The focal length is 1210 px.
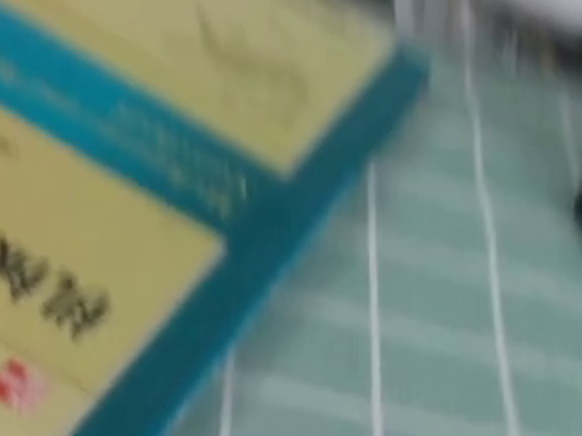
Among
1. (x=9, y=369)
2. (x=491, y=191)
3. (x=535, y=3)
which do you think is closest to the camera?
(x=9, y=369)

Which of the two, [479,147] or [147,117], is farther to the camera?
[479,147]

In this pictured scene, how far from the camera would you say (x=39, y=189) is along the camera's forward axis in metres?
0.365

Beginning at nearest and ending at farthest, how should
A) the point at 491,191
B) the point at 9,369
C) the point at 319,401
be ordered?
the point at 9,369
the point at 319,401
the point at 491,191

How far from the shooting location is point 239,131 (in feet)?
1.363

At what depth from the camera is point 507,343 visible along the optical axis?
42.1 cm

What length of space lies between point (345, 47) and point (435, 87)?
2.49 inches

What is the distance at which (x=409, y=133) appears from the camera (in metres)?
0.493

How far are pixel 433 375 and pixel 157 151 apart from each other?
4.53 inches

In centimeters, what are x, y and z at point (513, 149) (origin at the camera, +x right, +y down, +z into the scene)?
(9.4, -3.0, 51.1)

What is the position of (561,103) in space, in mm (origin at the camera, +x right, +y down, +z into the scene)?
(123, -53, 549)

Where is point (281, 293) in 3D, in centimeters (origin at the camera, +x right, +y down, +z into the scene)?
(-0.3, 2.5, 40.2)

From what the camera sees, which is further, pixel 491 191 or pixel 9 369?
pixel 491 191

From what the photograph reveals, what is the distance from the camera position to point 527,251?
0.463m

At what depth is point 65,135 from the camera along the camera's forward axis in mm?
384

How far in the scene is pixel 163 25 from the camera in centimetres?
44.2

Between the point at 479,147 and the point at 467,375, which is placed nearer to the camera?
the point at 467,375

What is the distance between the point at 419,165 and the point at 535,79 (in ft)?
0.349

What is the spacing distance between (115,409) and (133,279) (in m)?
0.046

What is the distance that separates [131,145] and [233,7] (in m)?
0.097

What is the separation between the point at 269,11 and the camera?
0.472 m

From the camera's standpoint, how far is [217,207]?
1.263 feet

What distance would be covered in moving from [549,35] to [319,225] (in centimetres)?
23.6
